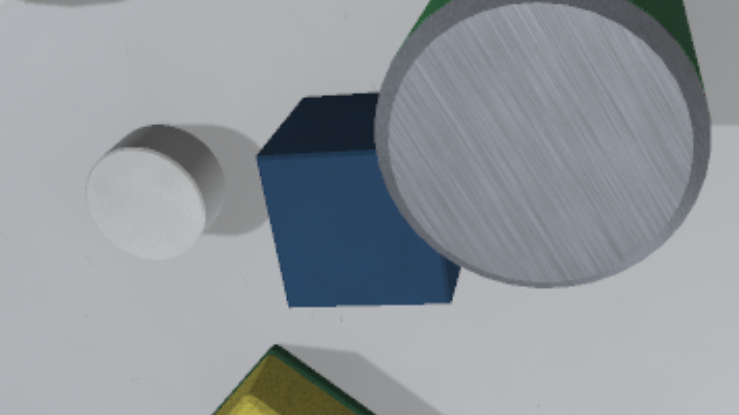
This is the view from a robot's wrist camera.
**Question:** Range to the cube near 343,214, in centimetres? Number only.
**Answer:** 29.8

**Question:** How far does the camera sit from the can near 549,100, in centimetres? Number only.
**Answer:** 20.8

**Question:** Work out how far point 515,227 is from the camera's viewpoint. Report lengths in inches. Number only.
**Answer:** 8.8

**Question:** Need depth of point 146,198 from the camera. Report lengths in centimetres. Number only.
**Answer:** 34.8

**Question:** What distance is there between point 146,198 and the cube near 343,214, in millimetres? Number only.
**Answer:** 85

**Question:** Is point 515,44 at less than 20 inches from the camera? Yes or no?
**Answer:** yes

